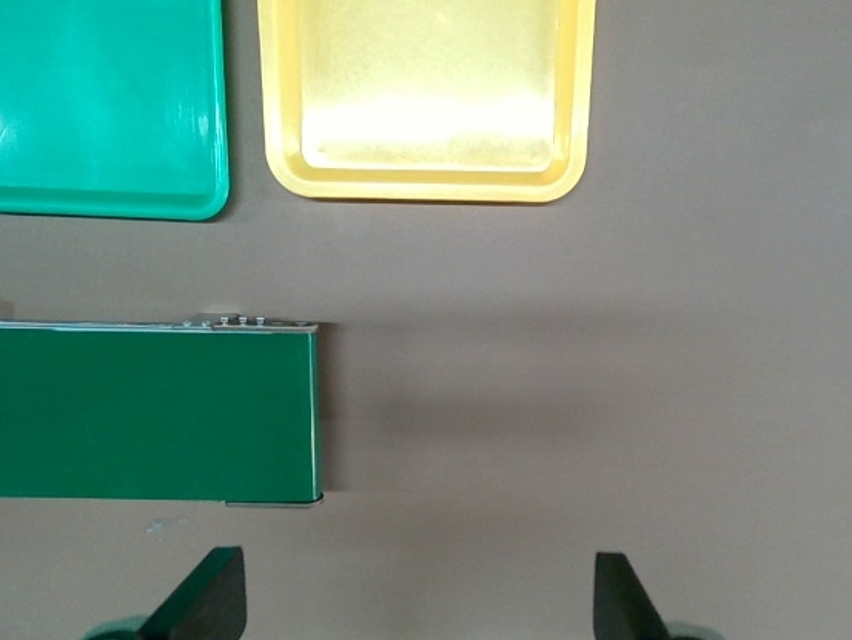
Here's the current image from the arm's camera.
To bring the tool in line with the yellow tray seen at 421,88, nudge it left.
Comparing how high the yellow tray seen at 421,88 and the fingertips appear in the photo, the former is higher.
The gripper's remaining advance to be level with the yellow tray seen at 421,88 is 37.0 cm.
